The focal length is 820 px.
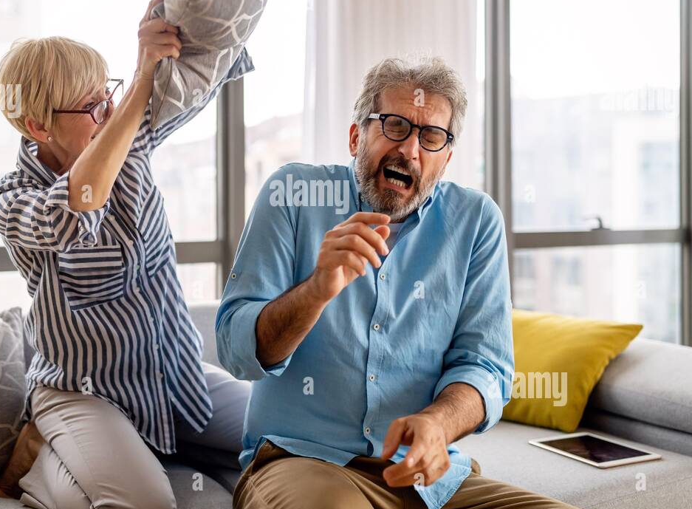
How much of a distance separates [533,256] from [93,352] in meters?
2.67

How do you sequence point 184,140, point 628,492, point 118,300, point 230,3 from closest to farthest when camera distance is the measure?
point 230,3
point 118,300
point 628,492
point 184,140

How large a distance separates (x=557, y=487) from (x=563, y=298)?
2.17 metres

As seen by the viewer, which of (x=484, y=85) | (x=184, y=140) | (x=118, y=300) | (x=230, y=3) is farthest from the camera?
(x=484, y=85)

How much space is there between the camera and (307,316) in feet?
4.73

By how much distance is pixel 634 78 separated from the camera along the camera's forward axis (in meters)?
4.24

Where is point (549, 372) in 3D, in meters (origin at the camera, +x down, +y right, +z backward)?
(0.37, 0.64, -2.61)

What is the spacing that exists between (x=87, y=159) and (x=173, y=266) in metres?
0.44

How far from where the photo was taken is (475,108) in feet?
12.2

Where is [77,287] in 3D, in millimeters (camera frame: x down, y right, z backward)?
(71, -573, -1732)

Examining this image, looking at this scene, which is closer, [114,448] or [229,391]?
[114,448]

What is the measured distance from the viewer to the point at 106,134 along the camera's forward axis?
1.46 m

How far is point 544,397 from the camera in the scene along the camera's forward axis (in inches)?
103

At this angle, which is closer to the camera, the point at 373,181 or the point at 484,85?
the point at 373,181

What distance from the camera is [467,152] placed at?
3.57 meters

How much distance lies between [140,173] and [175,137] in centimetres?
143

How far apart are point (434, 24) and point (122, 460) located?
246cm

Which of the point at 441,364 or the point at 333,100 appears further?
the point at 333,100

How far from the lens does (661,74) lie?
433cm

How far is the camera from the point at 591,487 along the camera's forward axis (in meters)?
2.08

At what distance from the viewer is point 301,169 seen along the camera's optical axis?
175 centimetres

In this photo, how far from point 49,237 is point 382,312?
2.20ft

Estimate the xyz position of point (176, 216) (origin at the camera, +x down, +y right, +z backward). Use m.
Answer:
(-0.15, -0.65, -3.14)
